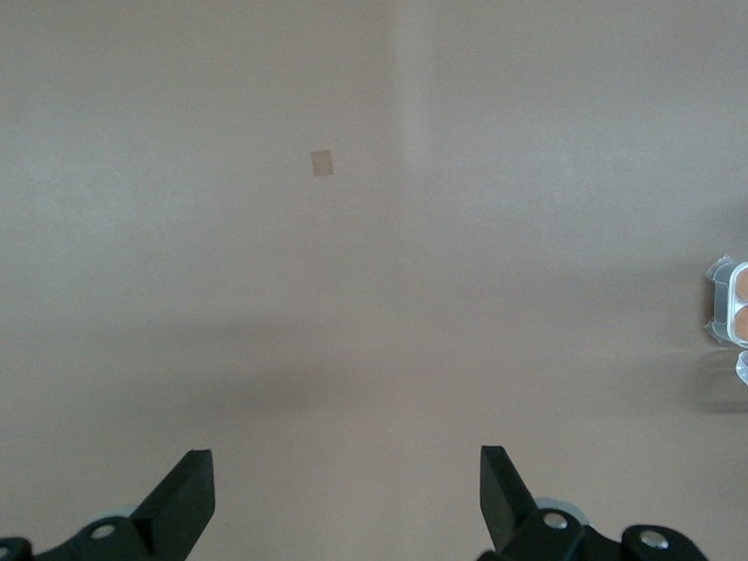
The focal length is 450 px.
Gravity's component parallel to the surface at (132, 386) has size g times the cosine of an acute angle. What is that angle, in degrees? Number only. 90
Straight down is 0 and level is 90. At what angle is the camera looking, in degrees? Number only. 5
